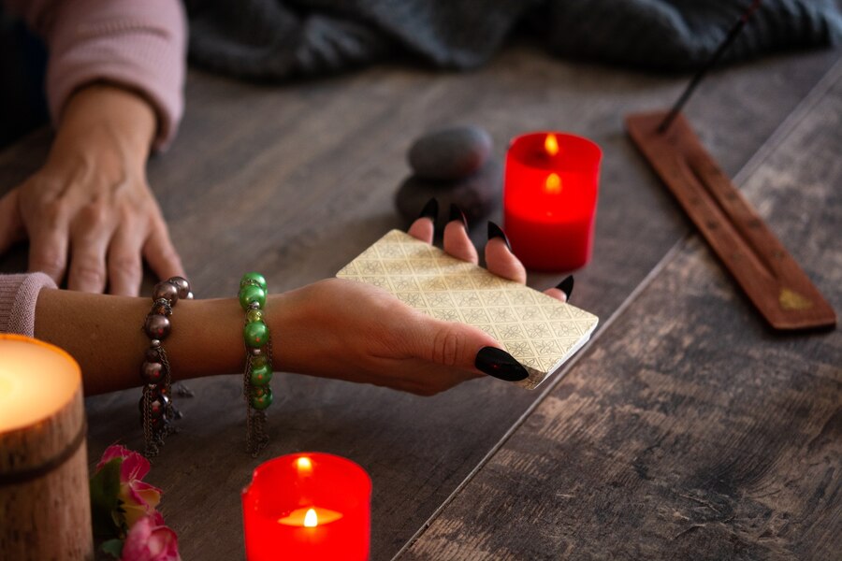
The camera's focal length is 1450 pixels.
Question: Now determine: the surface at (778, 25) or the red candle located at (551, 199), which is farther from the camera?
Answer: surface at (778, 25)

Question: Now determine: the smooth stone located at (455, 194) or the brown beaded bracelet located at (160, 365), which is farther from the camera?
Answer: smooth stone

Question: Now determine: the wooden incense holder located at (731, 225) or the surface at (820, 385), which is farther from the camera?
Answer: wooden incense holder located at (731, 225)

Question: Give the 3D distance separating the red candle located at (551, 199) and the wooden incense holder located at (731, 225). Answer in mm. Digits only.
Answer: 125

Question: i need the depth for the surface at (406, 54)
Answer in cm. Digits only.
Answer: 106

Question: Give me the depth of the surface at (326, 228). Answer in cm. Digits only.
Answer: 86

